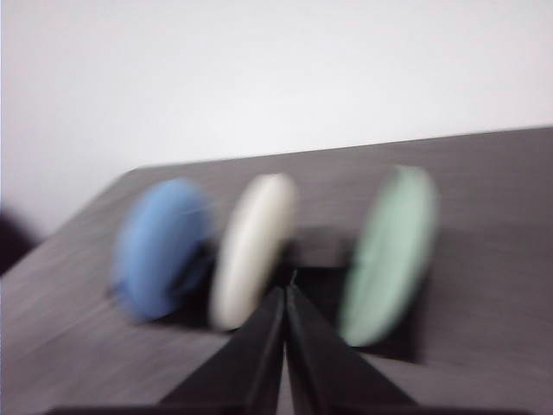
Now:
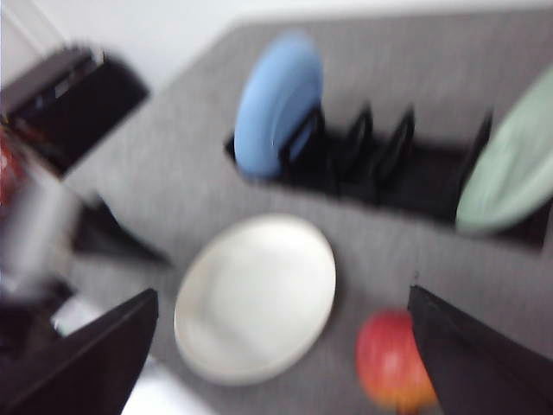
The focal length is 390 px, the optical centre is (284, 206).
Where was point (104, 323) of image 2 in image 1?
on the gripper
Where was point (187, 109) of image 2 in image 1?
[75, 256]
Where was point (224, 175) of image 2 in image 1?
[111, 320]
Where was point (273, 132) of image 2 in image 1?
[158, 270]
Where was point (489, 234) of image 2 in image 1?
[366, 346]
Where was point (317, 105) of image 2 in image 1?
[204, 241]
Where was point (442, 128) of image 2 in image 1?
[318, 253]
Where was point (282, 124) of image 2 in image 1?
[168, 262]
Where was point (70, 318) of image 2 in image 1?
out of view
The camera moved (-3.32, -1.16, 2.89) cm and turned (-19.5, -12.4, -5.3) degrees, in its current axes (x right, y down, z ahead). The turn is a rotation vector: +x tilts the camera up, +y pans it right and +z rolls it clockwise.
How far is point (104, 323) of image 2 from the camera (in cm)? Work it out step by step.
Match in image 1: it moves with the camera, so can't triangulate
Depth by eye ≈ 9.8 cm
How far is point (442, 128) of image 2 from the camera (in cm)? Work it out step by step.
Match in image 1: (318, 253)
Lens distortion: small
With the camera's turn undone = (318, 253) rotated by (19.5, 12.4, 5.3) degrees = (410, 125)
Parallax in x = 410 - 442 = -32 px
Pixels from centre = 410 - 284 = 126 px
Depth = (focal length * move right - pixels from centre * move ahead) / parallax = (390 * (-3.32) - 126 * 2.89) / (-32) = (-1294.8 - 364.14) / (-32) = -1658.94 / (-32) = 51.8 cm
